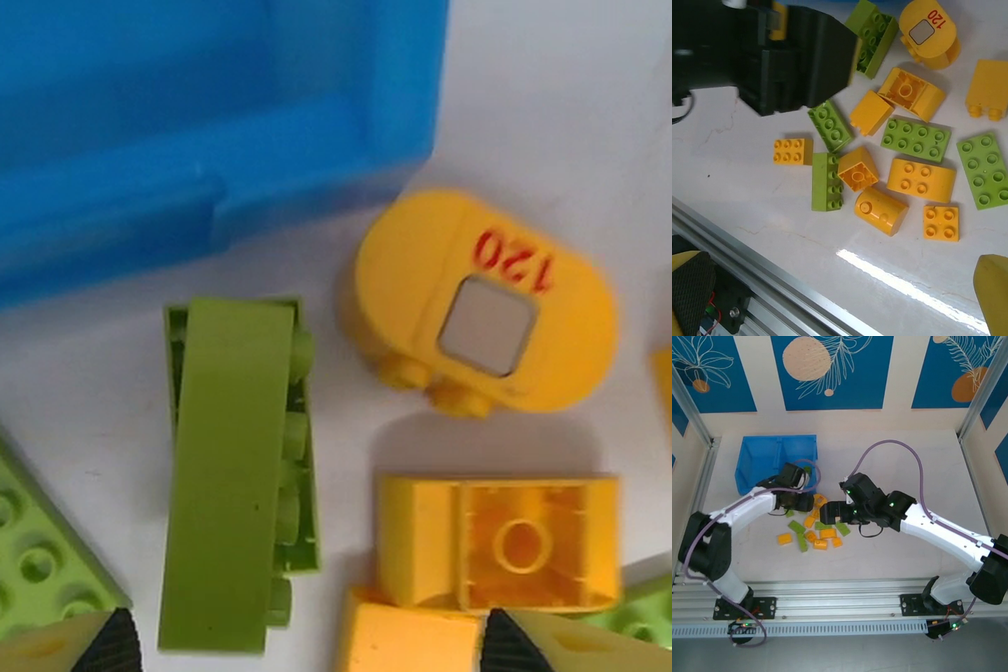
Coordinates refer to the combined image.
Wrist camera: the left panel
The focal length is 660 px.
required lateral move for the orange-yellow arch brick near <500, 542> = right
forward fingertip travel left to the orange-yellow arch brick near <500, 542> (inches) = 2
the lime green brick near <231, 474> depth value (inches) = 5
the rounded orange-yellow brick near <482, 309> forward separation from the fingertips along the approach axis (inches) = 3
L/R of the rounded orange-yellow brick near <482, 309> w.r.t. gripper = right
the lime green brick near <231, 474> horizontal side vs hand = left
